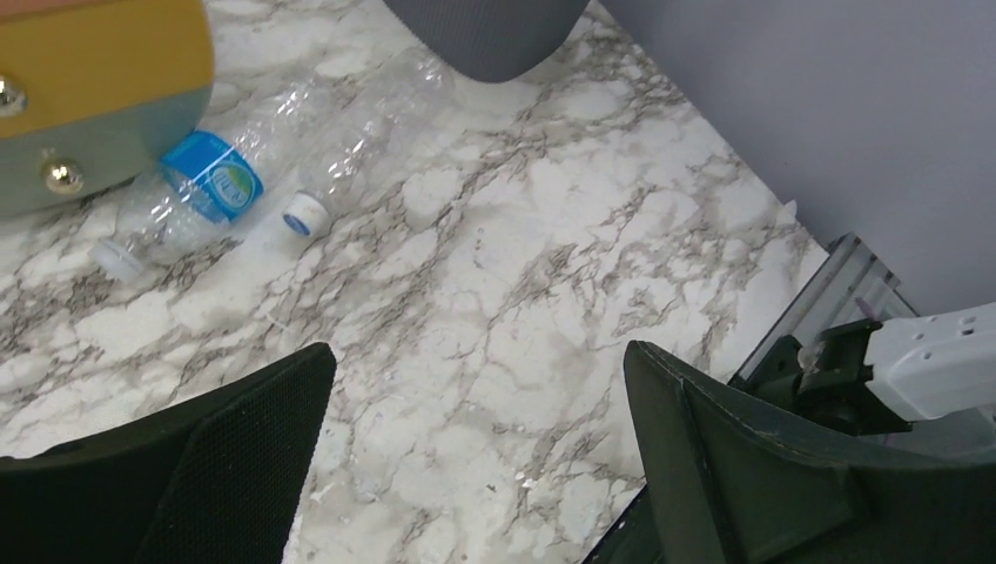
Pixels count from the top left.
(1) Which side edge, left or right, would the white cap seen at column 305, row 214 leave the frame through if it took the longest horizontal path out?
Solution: right
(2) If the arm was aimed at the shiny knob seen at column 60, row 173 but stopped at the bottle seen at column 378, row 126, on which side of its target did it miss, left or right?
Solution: right
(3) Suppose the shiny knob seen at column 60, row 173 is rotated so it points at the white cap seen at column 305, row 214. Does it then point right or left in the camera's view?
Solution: right
